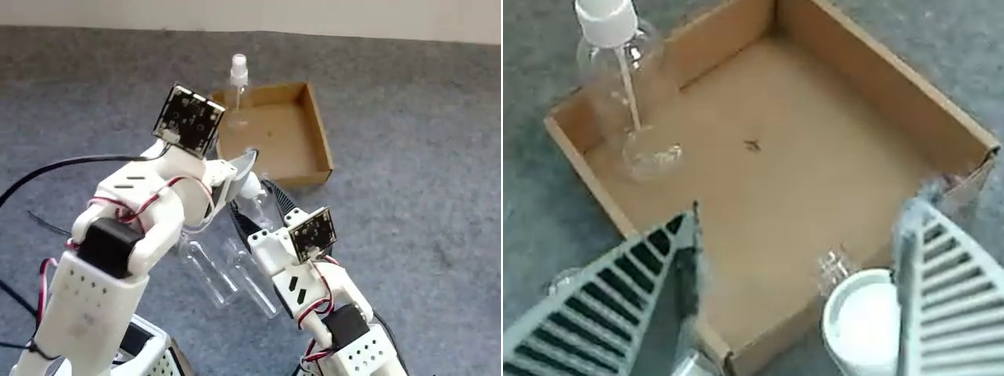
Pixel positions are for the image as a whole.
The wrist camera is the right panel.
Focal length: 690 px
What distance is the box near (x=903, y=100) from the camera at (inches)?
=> I'd say 13.6 in.
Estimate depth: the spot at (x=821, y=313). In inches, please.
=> Around 12.0 in.
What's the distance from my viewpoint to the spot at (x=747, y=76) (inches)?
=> Around 15.3 in.
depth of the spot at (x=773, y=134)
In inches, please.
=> Around 14.5 in.
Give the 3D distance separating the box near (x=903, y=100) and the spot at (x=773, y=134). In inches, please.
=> Approximately 2.7 in.
